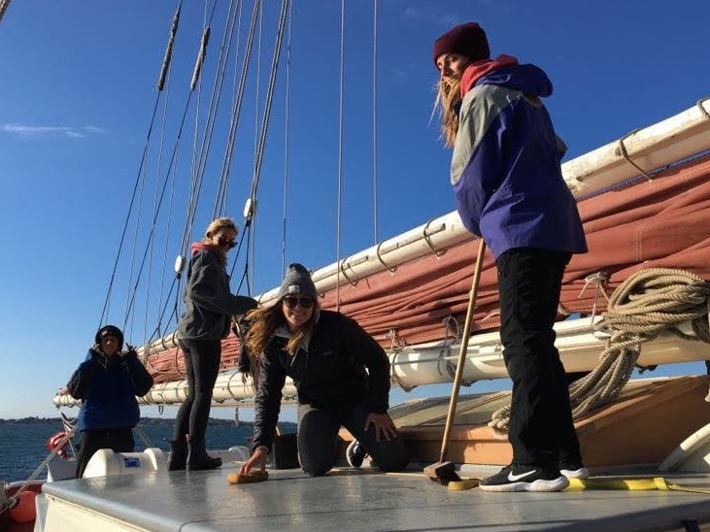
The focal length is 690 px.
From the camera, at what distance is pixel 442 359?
3.83 metres

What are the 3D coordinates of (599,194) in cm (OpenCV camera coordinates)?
(112, -33, 320)

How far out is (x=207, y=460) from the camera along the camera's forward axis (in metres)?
3.88

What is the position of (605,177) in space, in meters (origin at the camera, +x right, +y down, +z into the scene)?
(1.11, -0.40, 3.11)

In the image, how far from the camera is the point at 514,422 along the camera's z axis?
7.07 ft

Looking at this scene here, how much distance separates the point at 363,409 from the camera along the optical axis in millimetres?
3297

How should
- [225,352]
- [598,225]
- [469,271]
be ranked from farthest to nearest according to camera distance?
1. [225,352]
2. [469,271]
3. [598,225]

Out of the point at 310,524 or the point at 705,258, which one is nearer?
the point at 310,524

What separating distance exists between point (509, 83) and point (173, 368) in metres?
6.93

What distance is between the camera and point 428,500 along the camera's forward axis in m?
1.96

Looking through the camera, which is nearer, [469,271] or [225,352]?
[469,271]

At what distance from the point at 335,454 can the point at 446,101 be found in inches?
70.9

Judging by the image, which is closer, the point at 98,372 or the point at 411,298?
the point at 411,298

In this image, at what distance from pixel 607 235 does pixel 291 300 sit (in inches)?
56.0

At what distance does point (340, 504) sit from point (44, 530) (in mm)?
1968

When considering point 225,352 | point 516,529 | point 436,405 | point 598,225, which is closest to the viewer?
point 516,529

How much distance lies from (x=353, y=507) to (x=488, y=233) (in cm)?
96

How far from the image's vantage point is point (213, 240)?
411 cm

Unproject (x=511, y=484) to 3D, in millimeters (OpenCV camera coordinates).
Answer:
(459, 643, 2050)

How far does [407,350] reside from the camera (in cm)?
414

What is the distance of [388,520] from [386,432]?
1520mm

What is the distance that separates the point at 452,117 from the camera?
2.64 metres

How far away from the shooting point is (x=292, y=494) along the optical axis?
2.33 metres
